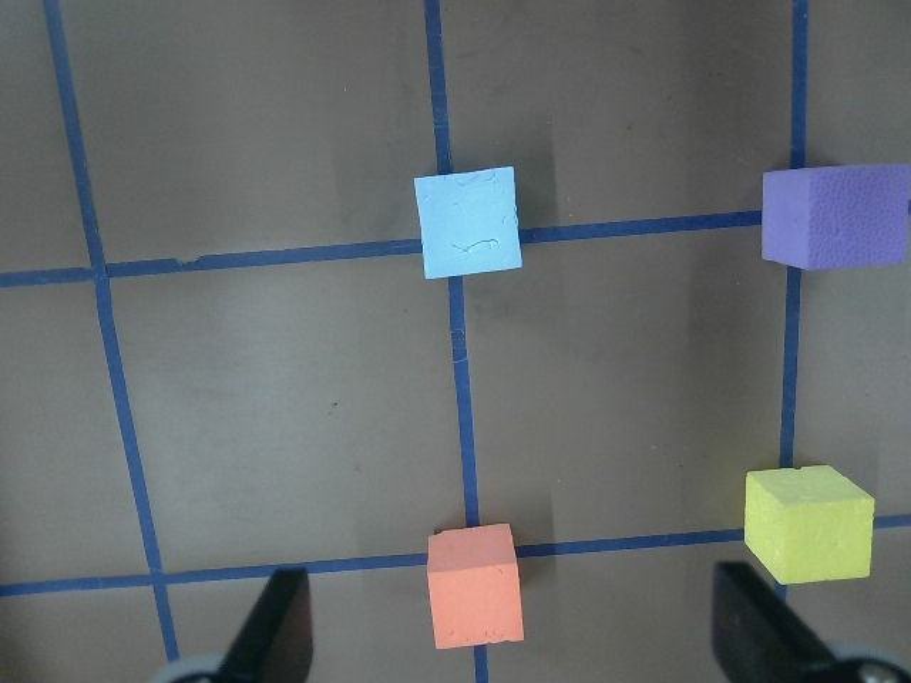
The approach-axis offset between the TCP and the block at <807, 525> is 274 mm.
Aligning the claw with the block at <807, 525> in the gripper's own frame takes 221 mm to the right and 96 mm down.
